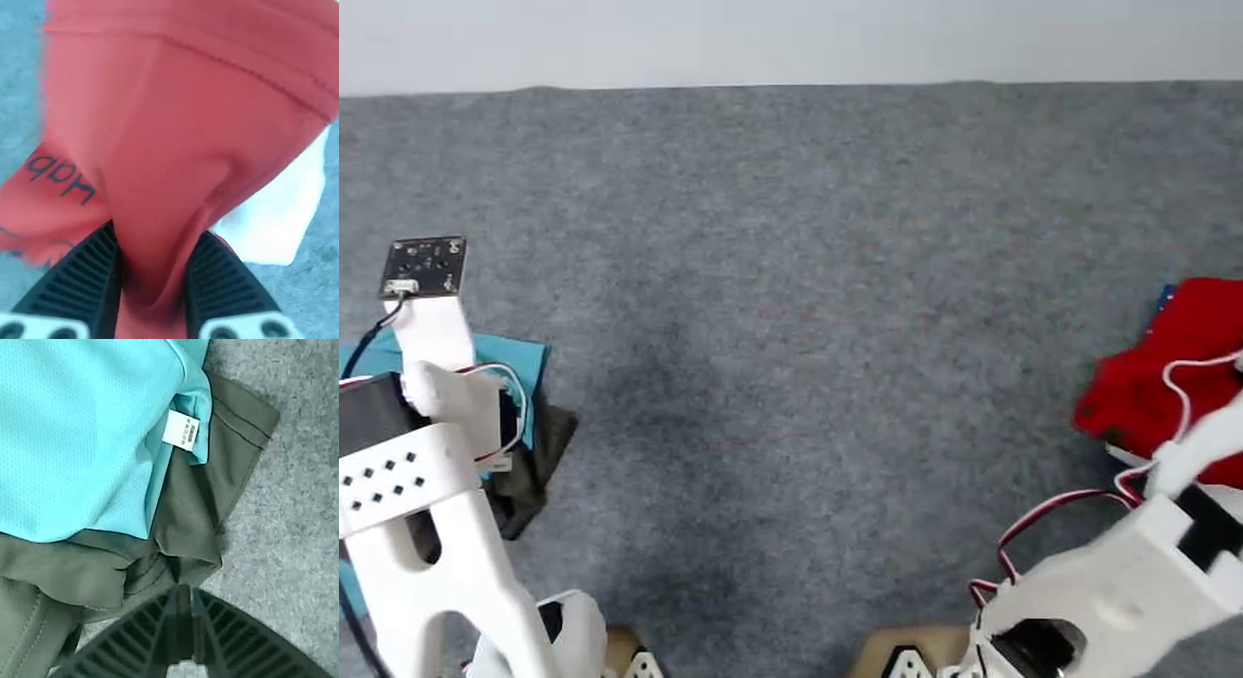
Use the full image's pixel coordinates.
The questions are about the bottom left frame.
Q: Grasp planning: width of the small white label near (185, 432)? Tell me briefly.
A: 1.3 centimetres or so.
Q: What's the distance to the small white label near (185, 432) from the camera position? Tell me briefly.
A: It's about 19.4 centimetres away.
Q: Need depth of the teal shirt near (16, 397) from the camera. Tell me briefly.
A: 16.9 centimetres or so.
